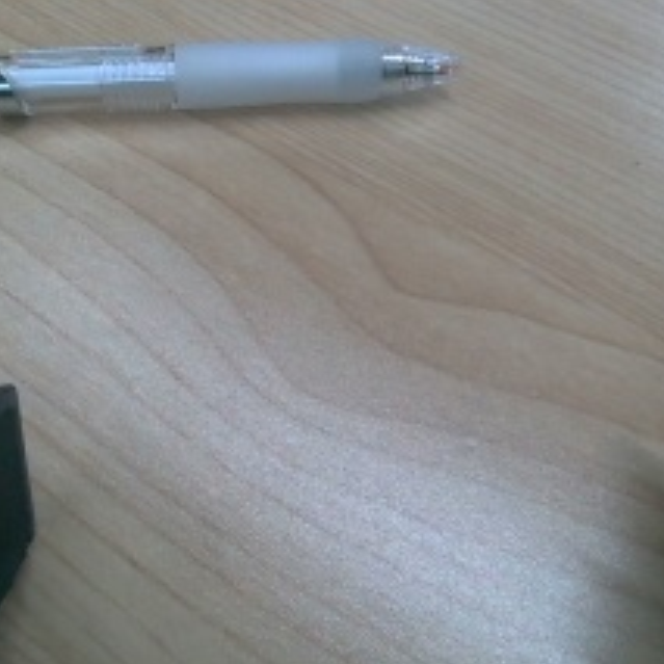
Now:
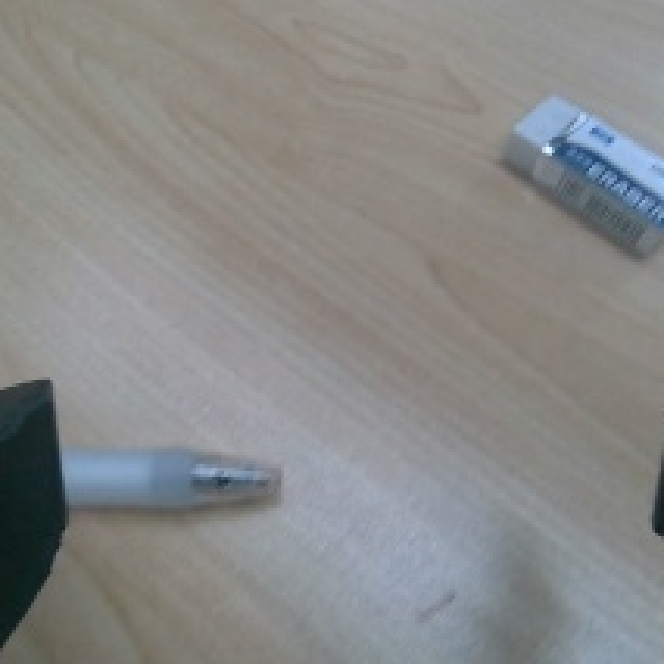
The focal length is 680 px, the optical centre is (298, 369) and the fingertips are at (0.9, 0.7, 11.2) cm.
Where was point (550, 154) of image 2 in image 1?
out of view
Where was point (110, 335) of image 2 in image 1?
out of view
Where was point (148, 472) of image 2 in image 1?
[336, 59]
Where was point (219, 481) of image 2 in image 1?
[405, 68]
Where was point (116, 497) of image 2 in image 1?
[301, 92]
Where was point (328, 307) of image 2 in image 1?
out of view
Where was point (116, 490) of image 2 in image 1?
[303, 83]
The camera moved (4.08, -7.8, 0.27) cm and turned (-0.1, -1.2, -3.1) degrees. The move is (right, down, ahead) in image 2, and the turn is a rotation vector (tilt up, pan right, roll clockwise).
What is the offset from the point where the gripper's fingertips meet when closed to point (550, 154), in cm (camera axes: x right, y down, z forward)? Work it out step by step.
Match in image 1: out of view, so can't triangulate
Depth by eye ≈ 16.0 cm
Right of the camera = (x - centre x) · depth / focal length = (550 - 298) · 16.0 / 680 = 5.9 cm
Down from the camera = (y - centre y) · depth / focal length = (154 - 369) · 16.0 / 680 = -5.1 cm
Offset = (right, down, depth) - fingertips = (5.9, -5.1, 16.0) - (0.9, 0.7, 11.2) = (5.0, -5.8, 4.8) cm
Between the fingers? no
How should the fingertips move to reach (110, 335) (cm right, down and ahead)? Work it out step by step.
Match in image 1: out of view, so can't triangulate
Depth by eye ≈ 14.9 cm
Right of the camera = (x - centre x) · depth / focal length = (110 - 298) · 14.9 / 680 = -4.1 cm
Down from the camera = (y - centre y) · depth / focal length = (335 - 369) · 14.9 / 680 = -0.7 cm
Offset = (right, down, depth) - fingertips = (-4.1, -0.7, 14.9) - (0.9, 0.7, 11.2) = (-5.0, -1.4, 3.7) cm
Between the fingers? no
